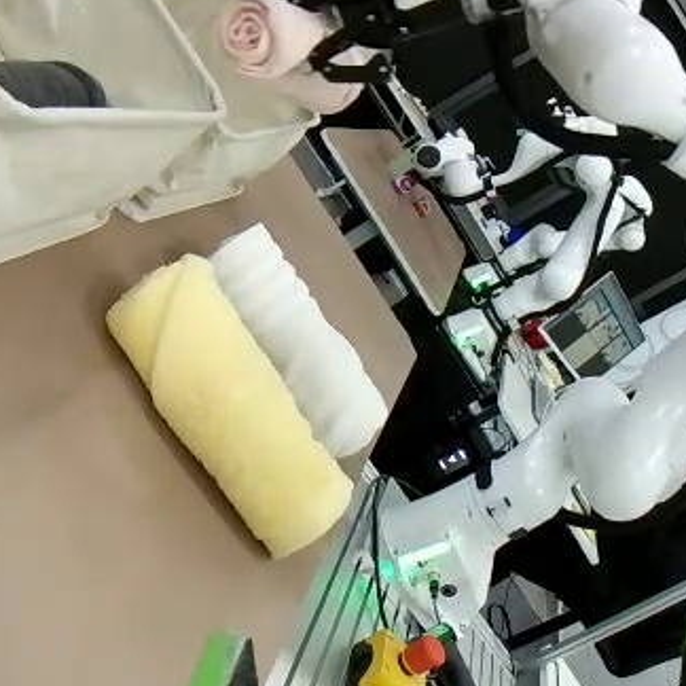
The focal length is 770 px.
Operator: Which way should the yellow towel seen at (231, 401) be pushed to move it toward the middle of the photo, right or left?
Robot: right
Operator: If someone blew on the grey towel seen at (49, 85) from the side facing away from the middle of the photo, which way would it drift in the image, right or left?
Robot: right
